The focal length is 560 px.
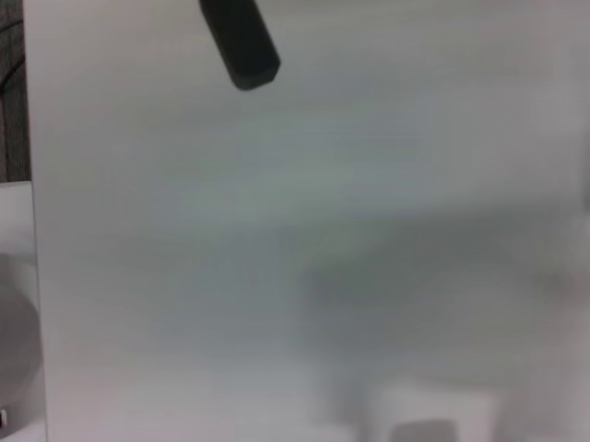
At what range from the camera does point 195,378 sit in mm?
206

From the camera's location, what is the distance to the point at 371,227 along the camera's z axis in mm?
206

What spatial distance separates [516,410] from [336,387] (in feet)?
0.205

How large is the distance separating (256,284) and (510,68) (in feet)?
0.404

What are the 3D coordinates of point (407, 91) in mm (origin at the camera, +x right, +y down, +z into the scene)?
(40, -49, 210)

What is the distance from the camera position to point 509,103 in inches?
8.11

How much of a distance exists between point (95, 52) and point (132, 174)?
5.2cm

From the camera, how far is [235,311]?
207 mm

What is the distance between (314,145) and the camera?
0.694 ft

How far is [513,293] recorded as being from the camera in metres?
0.200

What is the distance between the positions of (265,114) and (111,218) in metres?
0.071

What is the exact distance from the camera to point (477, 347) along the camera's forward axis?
7.81 inches

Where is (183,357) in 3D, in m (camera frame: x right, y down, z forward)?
(-0.043, 0.050, 0.207)

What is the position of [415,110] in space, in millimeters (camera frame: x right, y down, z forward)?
(43, -42, 209)

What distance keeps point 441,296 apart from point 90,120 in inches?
5.89

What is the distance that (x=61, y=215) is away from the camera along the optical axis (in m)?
0.217

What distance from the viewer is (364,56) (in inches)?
8.38

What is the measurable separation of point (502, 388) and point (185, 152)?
0.144 metres
